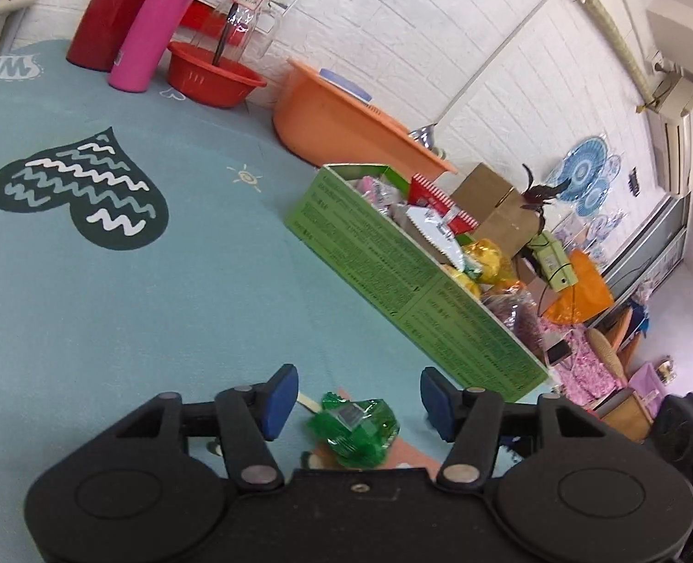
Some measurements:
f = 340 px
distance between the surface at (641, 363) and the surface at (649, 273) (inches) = 38
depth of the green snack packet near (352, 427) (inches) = 6
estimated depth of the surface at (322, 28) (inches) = 21
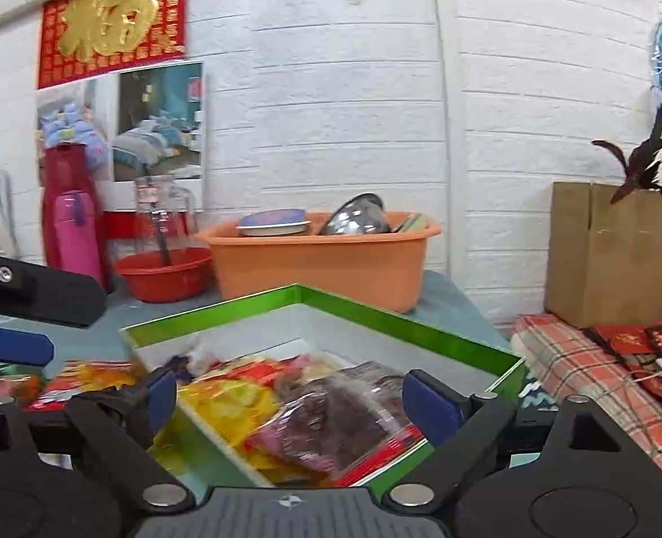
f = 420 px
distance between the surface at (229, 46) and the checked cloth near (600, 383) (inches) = 33
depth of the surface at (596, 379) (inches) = 20
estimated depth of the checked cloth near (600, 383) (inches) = 19
